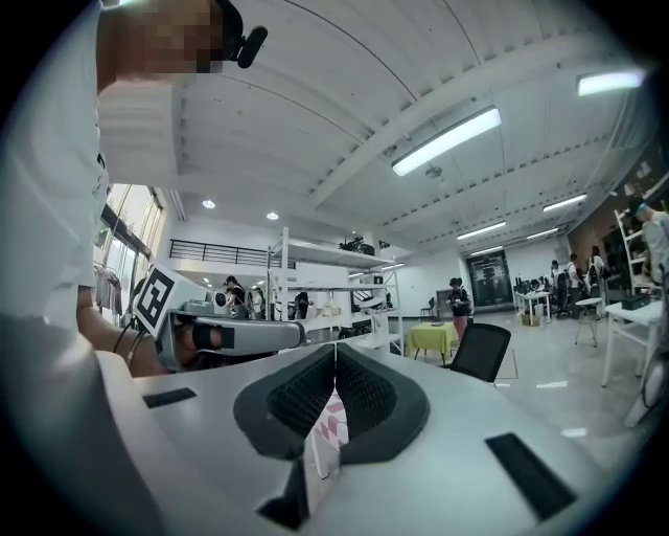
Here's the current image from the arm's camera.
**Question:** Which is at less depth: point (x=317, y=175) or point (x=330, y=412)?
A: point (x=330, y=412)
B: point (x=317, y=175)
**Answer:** A

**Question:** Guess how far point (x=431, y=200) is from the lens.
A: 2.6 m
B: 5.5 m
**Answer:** A

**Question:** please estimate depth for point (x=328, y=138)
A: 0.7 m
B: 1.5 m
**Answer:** B

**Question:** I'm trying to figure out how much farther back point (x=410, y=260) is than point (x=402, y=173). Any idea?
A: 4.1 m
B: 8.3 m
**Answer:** A

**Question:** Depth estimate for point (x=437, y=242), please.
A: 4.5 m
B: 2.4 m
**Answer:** A

